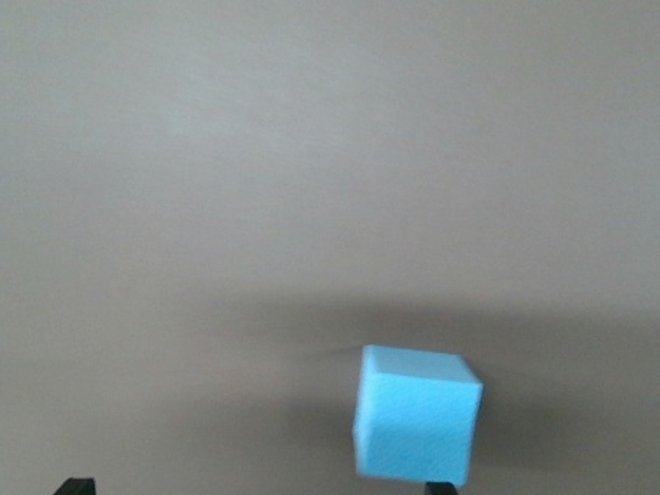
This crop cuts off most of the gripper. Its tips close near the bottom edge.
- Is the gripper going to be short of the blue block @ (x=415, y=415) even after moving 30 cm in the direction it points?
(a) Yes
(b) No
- (b)
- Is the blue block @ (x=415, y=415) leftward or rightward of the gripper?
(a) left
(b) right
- (b)
